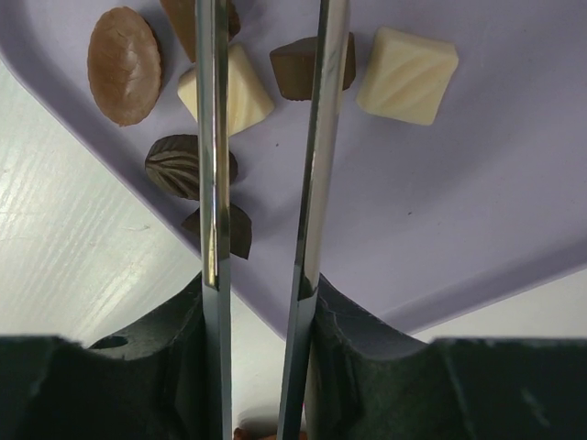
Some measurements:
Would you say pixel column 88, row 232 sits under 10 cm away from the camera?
Nope.
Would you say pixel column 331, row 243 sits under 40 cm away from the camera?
Yep.
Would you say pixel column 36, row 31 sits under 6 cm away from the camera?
Nope.
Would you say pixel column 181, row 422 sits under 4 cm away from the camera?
Nope.
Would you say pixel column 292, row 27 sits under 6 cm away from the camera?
Nope.
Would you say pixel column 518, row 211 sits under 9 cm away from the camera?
Nope.
